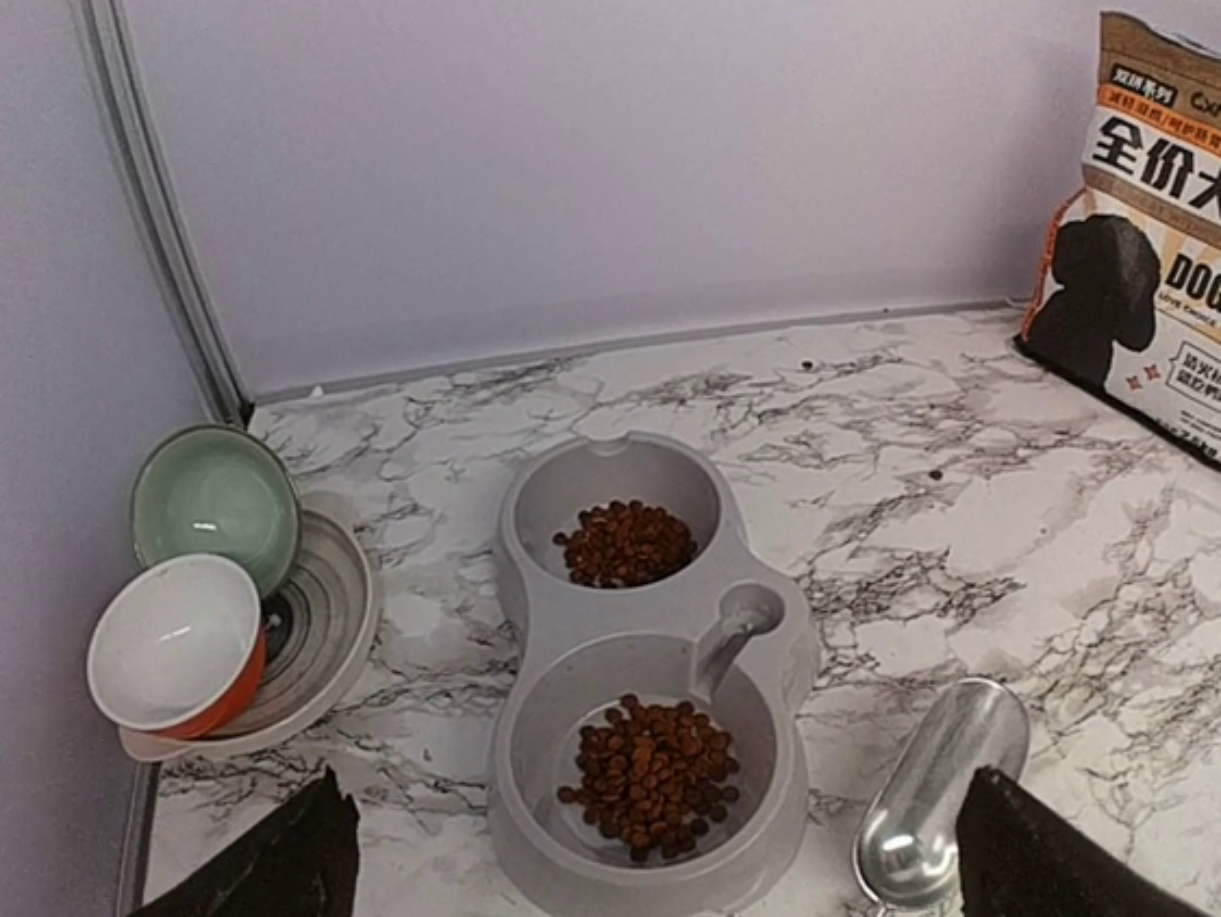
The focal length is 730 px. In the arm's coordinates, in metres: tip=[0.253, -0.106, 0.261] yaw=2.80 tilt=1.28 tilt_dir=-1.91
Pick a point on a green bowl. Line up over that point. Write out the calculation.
Green bowl: at (211, 494)
Spot straight below the gripper: below the picture
Error right in the picture ~ -0.289 m
Error up in the picture ~ 0.259 m
Picture right, in the arm's axes = (cos(yaw), sin(yaw)) = (cos(2.80), sin(2.80)) = (-0.942, 0.335)
Picture up, in the arm's axes = (-sin(yaw), cos(yaw)) = (-0.335, -0.942)
Move = error right * picture right + error up * picture up = -0.289 * (-0.942, 0.335) + 0.259 * (-0.335, -0.942) = (0.185, -0.341) m
New position = tip + move = (0.253, -0.106) + (0.185, -0.341) = (0.438, -0.447) m
Distance to move = sqrt(0.185**2 + (-0.341)**2) = 0.388 m
Lined up to begin with (within 0.02 m)? 0.388 >= 0.02, so no
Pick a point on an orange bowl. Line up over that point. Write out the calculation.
Orange bowl: at (231, 702)
Spot straight below the gripper: below the picture
Error right in the picture ~ -0.226 m
Error up in the picture ~ 0.121 m
Picture right, in the arm's axes = (cos(yaw), sin(yaw)) = (cos(2.80), sin(2.80)) = (-0.942, 0.335)
Picture up, in the arm's axes = (-sin(yaw), cos(yaw)) = (-0.335, -0.942)
Move = error right * picture right + error up * picture up = -0.226 * (-0.942, 0.335) + 0.121 * (-0.335, -0.942) = (0.172, -0.190) m
New position = tip + move = (0.253, -0.106) + (0.172, -0.190) = (0.425, -0.296) m
Distance to move = sqrt(0.172**2 + (-0.190)**2) = 0.256 m
Lined up to begin with (within 0.02 m)? 0.256 >= 0.02, so no
